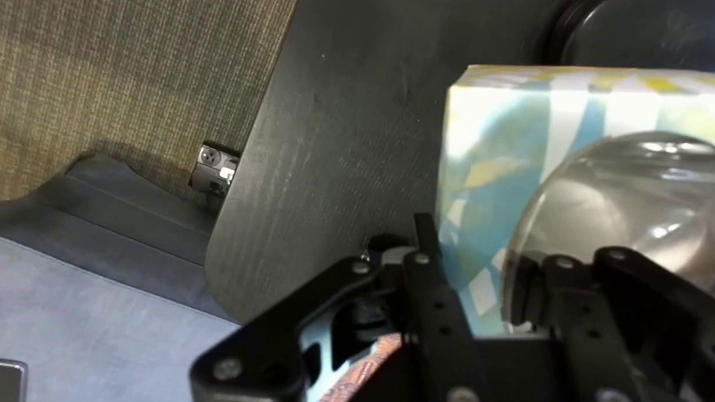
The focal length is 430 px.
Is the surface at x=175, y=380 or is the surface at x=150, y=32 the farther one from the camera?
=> surface at x=150, y=32
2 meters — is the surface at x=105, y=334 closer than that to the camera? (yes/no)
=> yes
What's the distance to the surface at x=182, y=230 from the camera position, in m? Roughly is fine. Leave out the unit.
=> 0.98
